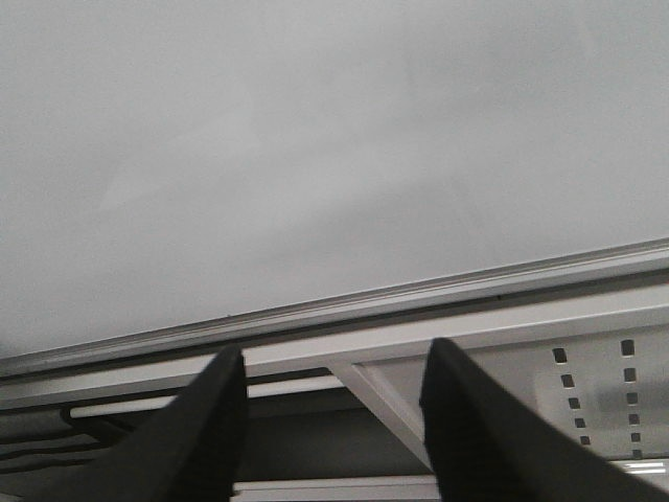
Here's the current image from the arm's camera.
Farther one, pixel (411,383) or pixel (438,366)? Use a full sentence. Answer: In terms of distance to the camera, between pixel (411,383) and pixel (438,366) the larger belongs to pixel (411,383).
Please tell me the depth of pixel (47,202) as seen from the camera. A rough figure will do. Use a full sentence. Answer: The camera sees pixel (47,202) at a depth of 268 mm.
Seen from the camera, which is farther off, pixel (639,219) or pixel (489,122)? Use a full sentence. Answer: Of pixel (639,219) and pixel (489,122), the more distant from the viewpoint is pixel (639,219).
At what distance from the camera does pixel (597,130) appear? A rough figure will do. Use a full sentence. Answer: Pixel (597,130) appears at a camera distance of 212 mm.
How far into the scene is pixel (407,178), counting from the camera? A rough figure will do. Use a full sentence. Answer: Pixel (407,178) is at a depth of 240 mm.
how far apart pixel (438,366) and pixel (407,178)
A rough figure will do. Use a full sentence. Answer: The distance separating pixel (438,366) and pixel (407,178) is roughly 148 mm.
